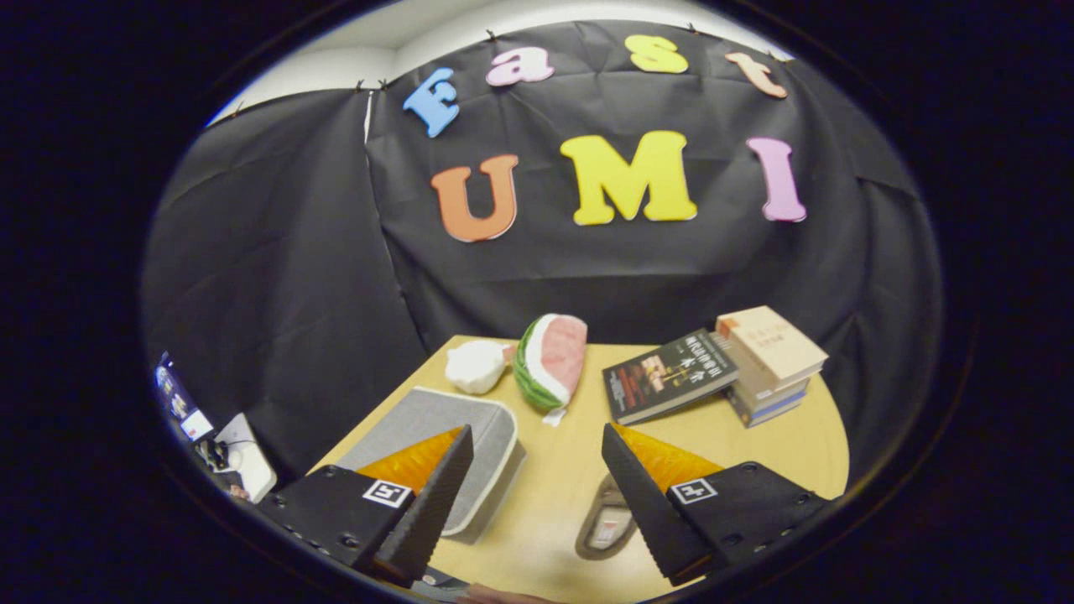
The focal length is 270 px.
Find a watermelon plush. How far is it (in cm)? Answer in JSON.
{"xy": [550, 355], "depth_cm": 54.9}
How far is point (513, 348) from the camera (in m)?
0.668
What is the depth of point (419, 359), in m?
1.139
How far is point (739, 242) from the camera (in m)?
0.602
